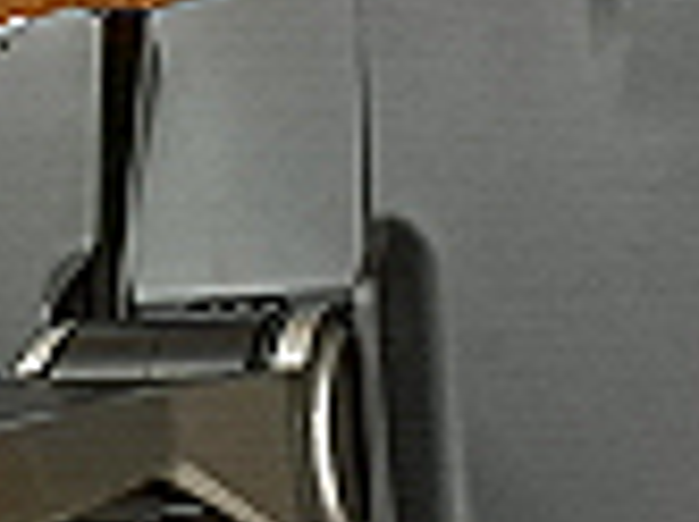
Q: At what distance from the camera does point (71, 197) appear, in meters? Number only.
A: 0.502
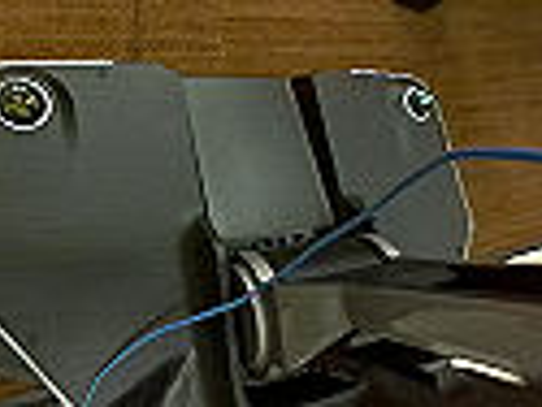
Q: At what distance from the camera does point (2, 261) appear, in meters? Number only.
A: 0.353
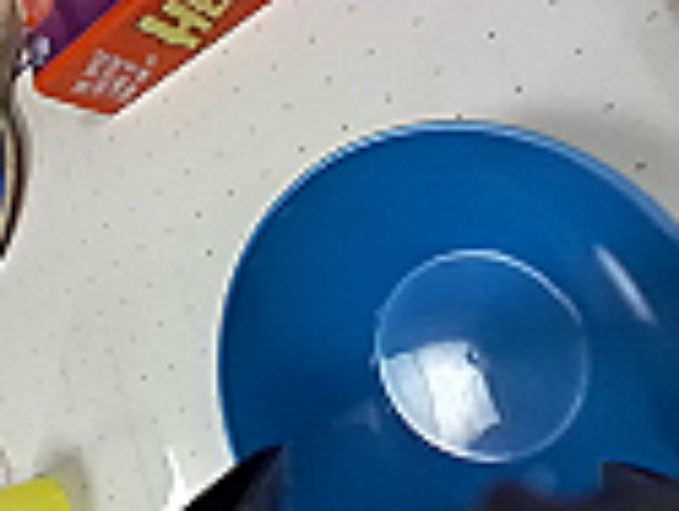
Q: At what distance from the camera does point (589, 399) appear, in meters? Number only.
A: 0.174
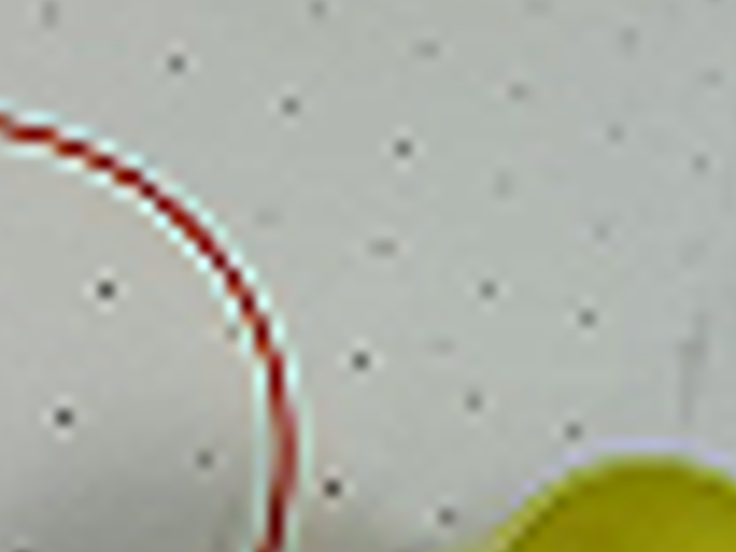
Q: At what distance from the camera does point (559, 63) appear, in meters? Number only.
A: 0.312
